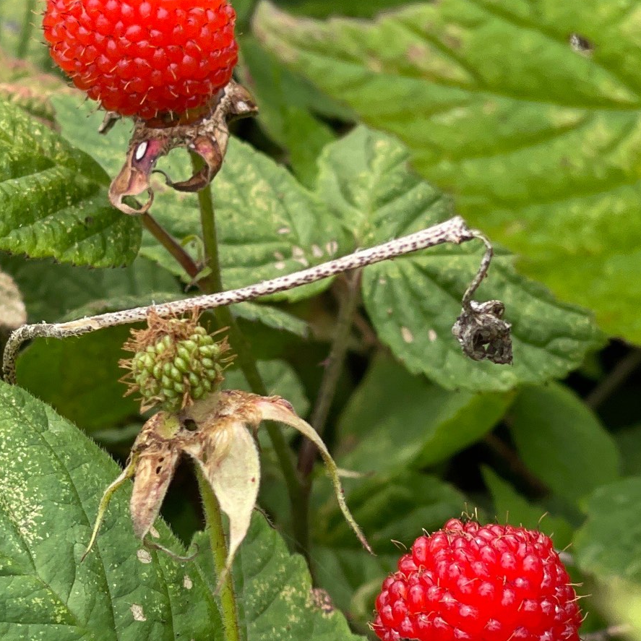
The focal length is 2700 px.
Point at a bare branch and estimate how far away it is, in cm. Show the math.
Pixel: (243, 293)
Edge pixels: (3, 356), (480, 234)
Span in pixels = sqrt((480 - 3)**2 + (356 - 234)**2) = 492 px
Real span ~ 5.1 cm
Depth = focal length * real span / span in pixels = 2700 * 5.1 / 492 = 28.0 cm
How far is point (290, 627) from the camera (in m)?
0.286
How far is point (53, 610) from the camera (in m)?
0.272
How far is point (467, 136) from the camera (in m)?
0.211
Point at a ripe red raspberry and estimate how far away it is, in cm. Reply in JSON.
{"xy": [482, 608], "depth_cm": 25.4}
